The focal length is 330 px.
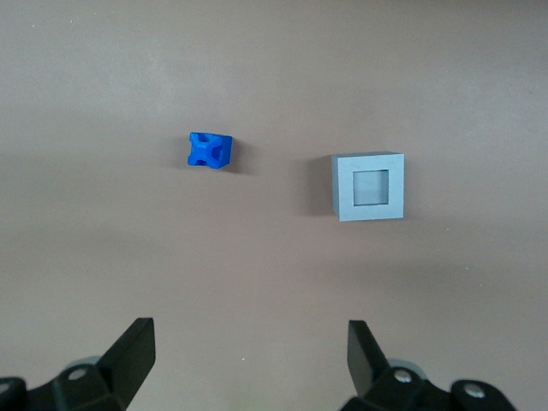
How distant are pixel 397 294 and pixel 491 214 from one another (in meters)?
0.204

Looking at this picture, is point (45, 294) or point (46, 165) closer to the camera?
point (46, 165)

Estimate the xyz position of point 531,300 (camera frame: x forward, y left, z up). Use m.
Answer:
(0.571, -0.443, -0.165)

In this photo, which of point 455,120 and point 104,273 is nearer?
point 455,120

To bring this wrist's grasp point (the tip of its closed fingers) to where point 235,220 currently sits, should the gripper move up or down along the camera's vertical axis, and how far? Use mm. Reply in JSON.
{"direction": "up", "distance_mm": 29}

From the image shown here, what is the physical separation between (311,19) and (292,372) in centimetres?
60.4

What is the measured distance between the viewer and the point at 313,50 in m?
0.496

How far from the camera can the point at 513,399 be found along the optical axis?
24.06 inches

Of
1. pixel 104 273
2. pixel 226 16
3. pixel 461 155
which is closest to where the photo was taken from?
pixel 226 16

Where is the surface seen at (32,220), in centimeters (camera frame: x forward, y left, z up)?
(56.2, 42.2, -2.5)

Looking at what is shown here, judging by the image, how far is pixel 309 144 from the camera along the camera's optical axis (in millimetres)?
526

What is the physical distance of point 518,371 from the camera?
23.60 inches

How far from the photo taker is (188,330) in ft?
1.969

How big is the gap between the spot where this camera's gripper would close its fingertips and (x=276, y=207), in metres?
0.397

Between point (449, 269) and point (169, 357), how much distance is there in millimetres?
528

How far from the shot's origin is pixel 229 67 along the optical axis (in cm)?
50.4

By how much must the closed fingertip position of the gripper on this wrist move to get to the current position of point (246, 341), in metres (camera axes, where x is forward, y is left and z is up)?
(0.447, 0.048, -0.194)

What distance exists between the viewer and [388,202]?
18.16 inches

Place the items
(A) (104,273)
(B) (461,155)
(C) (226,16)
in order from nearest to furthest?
(C) (226,16) → (B) (461,155) → (A) (104,273)

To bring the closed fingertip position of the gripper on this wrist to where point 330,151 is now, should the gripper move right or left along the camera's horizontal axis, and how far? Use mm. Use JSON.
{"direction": "right", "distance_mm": 93}

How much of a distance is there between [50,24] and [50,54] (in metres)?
0.043

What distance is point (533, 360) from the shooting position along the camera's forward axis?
594mm

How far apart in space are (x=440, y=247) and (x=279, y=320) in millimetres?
306

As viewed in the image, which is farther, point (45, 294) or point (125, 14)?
point (45, 294)

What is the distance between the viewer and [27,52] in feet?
1.660

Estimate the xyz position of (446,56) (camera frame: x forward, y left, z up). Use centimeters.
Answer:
(49.3, -25.5, 22.5)

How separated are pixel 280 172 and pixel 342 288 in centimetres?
23.0
